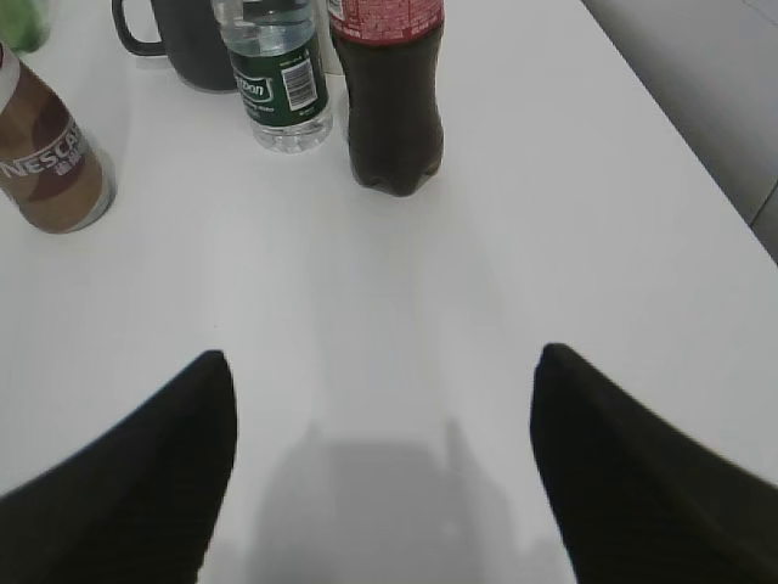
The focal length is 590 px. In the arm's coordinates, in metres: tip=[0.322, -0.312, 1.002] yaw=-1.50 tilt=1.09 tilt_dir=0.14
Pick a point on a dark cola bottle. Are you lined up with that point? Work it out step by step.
Dark cola bottle: at (387, 91)
Where the gripper would land if lowered vertically: (430, 563)
Gap right in the picture ≈ -0.007 m
Gap up in the picture ≈ 0.202 m
Picture right, in the arm's axes = (cos(yaw), sin(yaw)) = (cos(-1.50), sin(-1.50)) = (0.071, -0.997)
Picture up, in the arm's axes = (-sin(yaw), cos(yaw)) = (0.997, 0.071)
Move = gap right * picture right + gap up * picture up = -0.007 * (0.071, -0.997) + 0.202 * (0.997, 0.071) = (0.201, 0.021) m
New position = tip + move = (0.322, -0.312) + (0.201, 0.021) = (0.523, -0.291) m
Length of the move = sqrt(0.201^2 + 0.021^2) = 0.202 m
Lined up (within 0.02 m)? 0.202 >= 0.02, so no
